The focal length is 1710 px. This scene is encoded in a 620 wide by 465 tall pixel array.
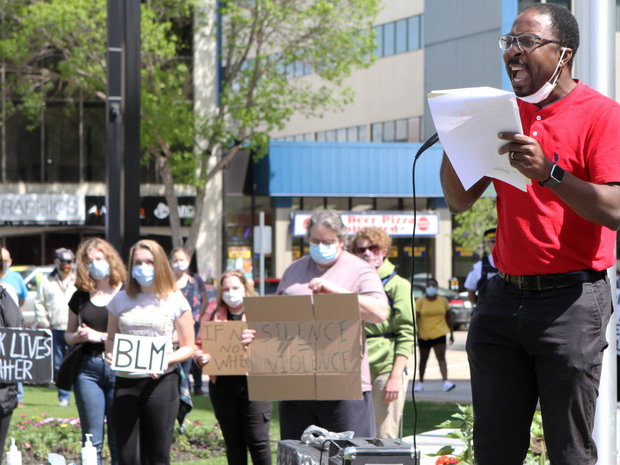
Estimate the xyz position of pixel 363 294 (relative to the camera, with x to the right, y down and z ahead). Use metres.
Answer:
(0.33, 0.38, 10.42)

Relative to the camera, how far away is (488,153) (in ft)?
17.2

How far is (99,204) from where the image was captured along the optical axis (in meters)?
60.3

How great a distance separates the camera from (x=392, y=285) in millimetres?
12786

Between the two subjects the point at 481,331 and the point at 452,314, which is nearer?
the point at 481,331

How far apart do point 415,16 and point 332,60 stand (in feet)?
76.6

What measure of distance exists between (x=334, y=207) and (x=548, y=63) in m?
59.5

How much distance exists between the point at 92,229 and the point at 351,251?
4778 centimetres

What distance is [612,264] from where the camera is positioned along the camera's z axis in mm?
5829

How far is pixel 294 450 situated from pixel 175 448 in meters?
8.95

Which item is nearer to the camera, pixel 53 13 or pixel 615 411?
pixel 615 411

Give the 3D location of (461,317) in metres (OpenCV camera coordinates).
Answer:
(4.50, 2.53, 50.53)

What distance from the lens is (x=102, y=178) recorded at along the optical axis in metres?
60.7

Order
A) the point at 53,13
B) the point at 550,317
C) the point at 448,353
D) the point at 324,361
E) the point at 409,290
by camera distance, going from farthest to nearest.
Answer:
the point at 53,13, the point at 448,353, the point at 409,290, the point at 324,361, the point at 550,317

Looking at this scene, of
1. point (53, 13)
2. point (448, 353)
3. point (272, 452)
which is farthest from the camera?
point (53, 13)

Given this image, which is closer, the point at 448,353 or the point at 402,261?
the point at 448,353

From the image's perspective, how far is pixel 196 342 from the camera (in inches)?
536

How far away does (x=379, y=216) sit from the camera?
2574 inches

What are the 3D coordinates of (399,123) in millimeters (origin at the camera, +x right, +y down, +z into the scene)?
(4094, -5004, 78164)

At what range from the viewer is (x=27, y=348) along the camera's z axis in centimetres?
1089

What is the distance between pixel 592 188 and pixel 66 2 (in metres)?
45.0

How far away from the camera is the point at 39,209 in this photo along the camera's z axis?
59.1 m

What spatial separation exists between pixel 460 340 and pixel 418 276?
1867 centimetres
